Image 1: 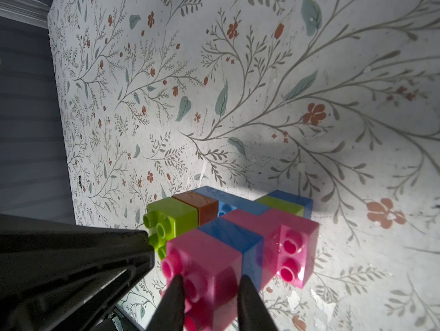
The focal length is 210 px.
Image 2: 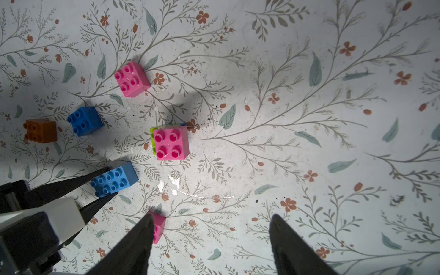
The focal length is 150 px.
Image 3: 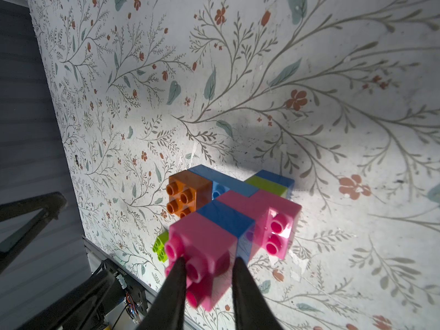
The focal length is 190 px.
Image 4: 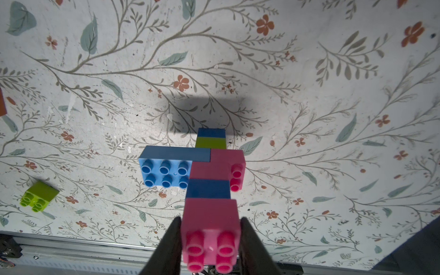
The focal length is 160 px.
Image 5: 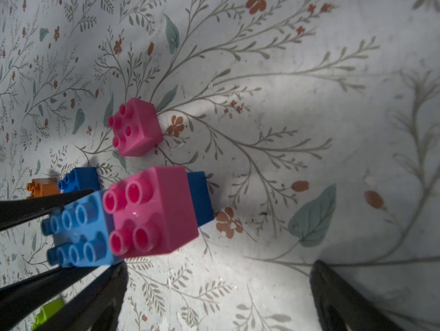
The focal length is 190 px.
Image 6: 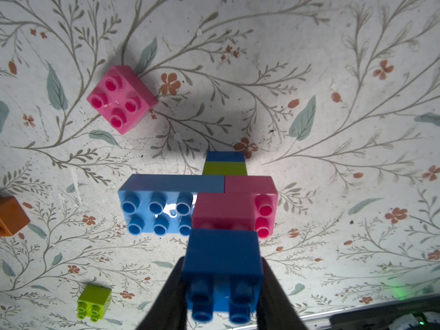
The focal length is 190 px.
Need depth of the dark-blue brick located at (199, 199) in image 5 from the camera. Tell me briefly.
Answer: Somewhere near 12.1 centimeters.
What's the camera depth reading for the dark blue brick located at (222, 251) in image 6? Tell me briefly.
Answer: About 7.9 centimeters.
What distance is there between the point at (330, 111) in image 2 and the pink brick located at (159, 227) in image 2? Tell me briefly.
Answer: 27.4 centimeters
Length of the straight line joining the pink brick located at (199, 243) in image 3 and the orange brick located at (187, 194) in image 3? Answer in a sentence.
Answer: They're about 5.4 centimeters apart.
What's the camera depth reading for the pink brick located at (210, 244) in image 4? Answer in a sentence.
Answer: I'd say 8.4 centimeters.
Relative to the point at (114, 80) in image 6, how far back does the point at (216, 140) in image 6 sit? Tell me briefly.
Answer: 3.8 centimeters behind.
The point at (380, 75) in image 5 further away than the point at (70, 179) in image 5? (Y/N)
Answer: N
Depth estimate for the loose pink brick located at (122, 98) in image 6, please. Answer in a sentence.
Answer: The loose pink brick located at (122, 98) in image 6 sits about 12.7 centimeters away.
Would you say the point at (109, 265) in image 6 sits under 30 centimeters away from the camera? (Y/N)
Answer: Y
